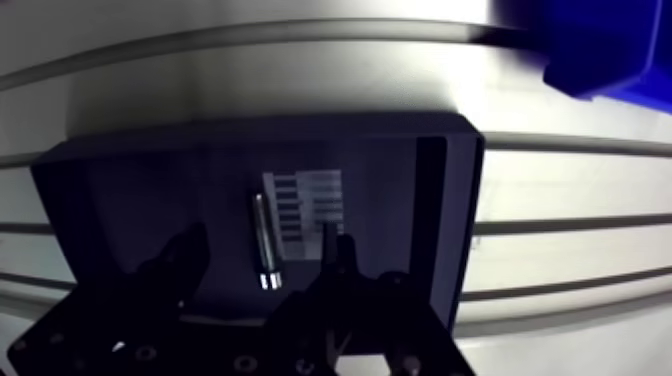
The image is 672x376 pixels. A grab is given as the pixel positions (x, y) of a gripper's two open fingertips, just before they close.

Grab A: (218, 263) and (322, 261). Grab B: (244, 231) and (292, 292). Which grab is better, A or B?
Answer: A

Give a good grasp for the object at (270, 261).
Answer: [[233, 261], [304, 257]]

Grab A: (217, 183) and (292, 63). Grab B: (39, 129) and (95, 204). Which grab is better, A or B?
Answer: A

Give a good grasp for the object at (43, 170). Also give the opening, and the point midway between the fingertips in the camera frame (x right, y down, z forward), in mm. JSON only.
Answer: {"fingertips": [[225, 100], [233, 157]], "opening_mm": 26, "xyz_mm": [-44, -30, 159]}

